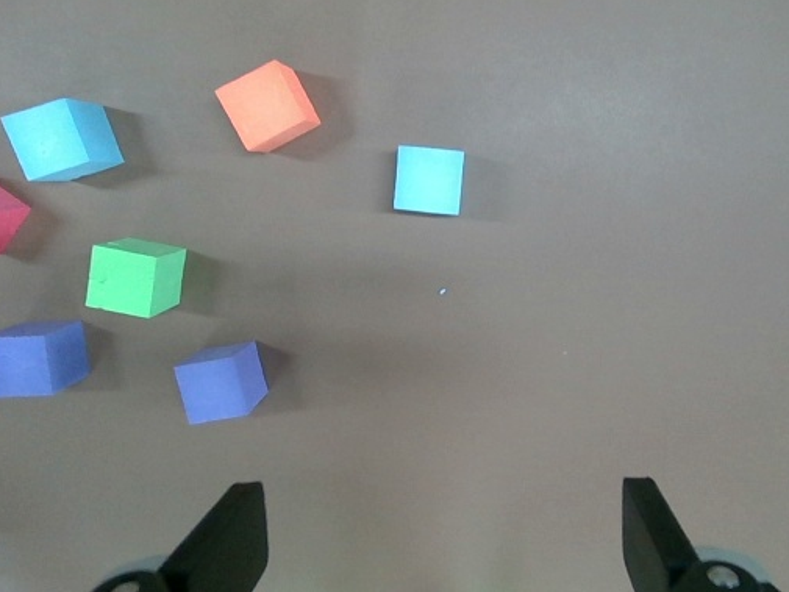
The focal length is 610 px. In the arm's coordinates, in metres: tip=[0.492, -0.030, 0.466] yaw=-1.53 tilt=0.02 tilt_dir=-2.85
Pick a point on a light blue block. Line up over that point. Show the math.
Light blue block: pixel (430, 172)
Going straight down, the gripper lands at: (467, 266)
Offset right in the image ≈ -0.032 m
Offset up in the image ≈ 0.094 m
Image right, in the arm's axes = (cos(yaw), sin(yaw)) = (cos(-1.53), sin(-1.53)) = (0.041, -0.999)
Image up, in the arm's axes = (-sin(yaw), cos(yaw)) = (0.999, 0.041)
Move = offset right * image right + offset up * image up = -0.032 * (0.041, -0.999) + 0.094 * (0.999, 0.041) = (0.093, 0.036) m
Target = tip + move = (0.492, -0.030) + (0.093, 0.036) = (0.585, 0.006) m
Length of the move = sqrt(0.093^2 + 0.036^2) = 0.100 m
Lined up to begin with (within 0.02 m)? 0.100 >= 0.02, so no
